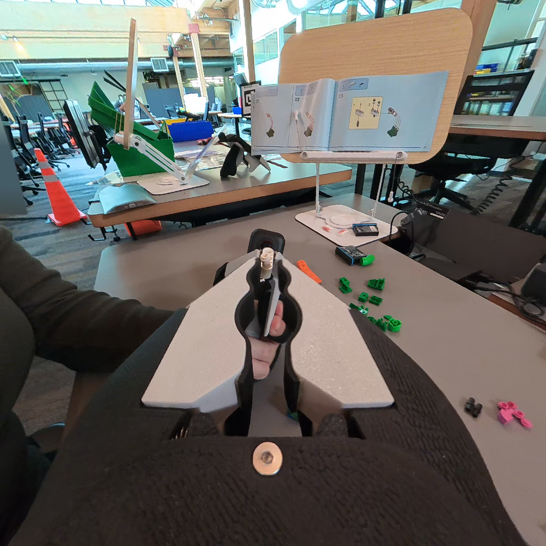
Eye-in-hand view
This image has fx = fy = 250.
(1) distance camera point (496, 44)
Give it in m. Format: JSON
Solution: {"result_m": 3.55}
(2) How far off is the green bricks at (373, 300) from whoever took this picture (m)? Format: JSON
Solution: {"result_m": 0.40}
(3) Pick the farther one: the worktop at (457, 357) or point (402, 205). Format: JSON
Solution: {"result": "point (402, 205)"}
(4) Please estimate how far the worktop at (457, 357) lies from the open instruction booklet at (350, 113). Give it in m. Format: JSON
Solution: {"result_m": 0.48}
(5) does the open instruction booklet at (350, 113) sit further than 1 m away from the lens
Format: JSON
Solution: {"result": false}
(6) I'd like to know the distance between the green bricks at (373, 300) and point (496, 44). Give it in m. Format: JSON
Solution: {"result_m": 5.23}
